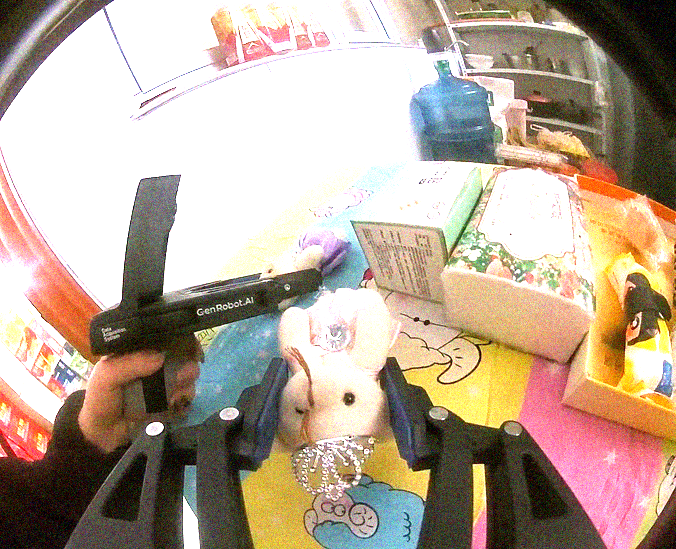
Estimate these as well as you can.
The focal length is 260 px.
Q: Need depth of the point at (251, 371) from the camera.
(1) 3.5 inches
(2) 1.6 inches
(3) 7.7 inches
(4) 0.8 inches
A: 3
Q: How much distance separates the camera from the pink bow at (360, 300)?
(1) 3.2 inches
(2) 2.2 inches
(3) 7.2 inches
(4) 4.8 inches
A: 4
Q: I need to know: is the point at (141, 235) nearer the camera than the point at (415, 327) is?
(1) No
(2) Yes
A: 2
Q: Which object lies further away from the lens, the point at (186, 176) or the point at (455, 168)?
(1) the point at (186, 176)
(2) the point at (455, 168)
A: 1
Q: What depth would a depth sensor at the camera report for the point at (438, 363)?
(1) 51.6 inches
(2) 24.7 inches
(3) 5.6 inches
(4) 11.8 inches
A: 3
